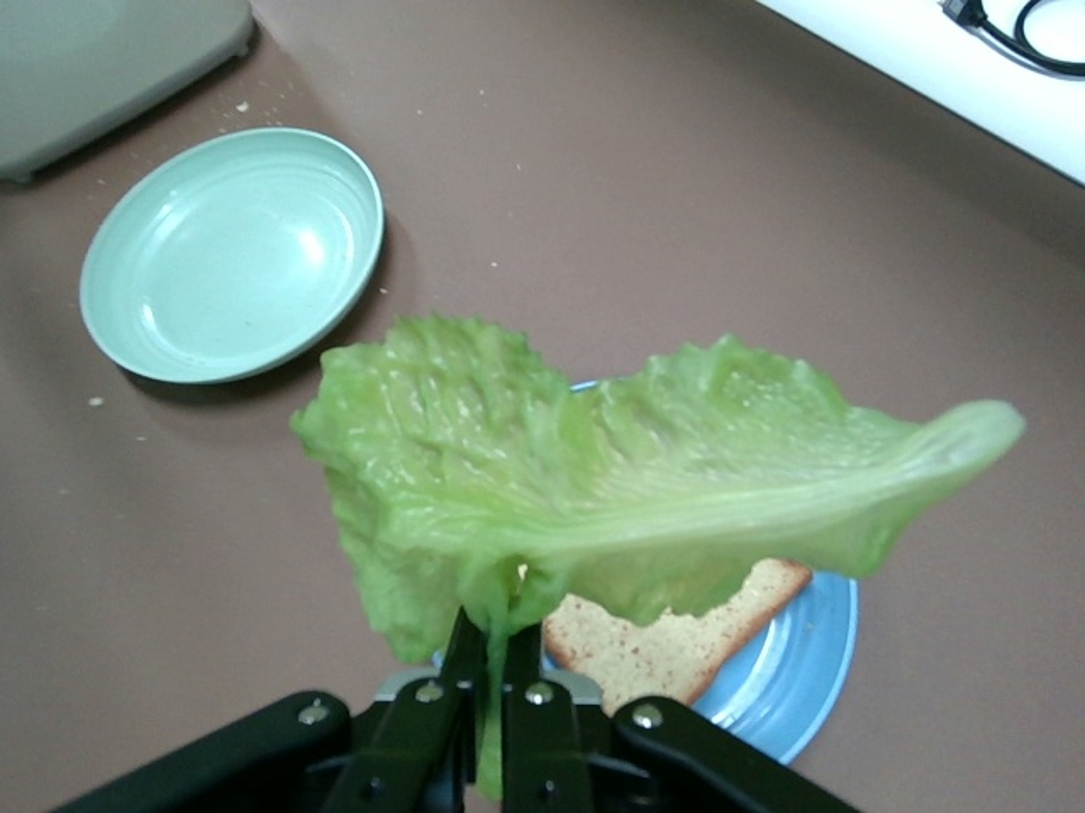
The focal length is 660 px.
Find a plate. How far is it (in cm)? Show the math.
Position in the image: (239, 253)
Edge pixels: (88, 330), (376, 186)
Span in pixels = sqrt((376 - 88)^2 + (330 - 186)^2) = 322 px
Real span: about 20.4 cm
Distance from the camera = focal length * real span / span in pixels = 660 * 20.4 / 322 = 41.8 cm
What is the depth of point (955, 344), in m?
0.368
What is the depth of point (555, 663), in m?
0.289
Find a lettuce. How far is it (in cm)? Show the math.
Position in the image: (499, 490)
Edge pixels: (330, 487), (940, 499)
Span in pixels = sqrt((940 - 330)^2 + (499 - 487)^2) = 610 px
Real span: about 13.3 cm
Distance from the camera = focal length * real span / span in pixels = 660 * 13.3 / 610 = 14.4 cm
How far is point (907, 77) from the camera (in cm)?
45.7
